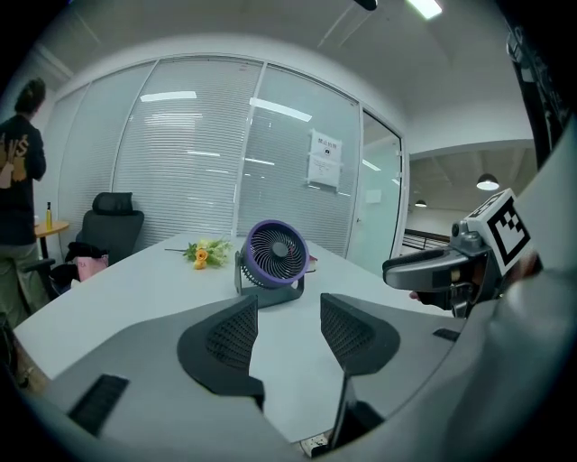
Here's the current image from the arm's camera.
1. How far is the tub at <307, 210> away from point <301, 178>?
no tub visible
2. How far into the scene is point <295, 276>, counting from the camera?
approx. 27.8 centimeters
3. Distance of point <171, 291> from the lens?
approx. 26.4 centimeters
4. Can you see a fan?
yes
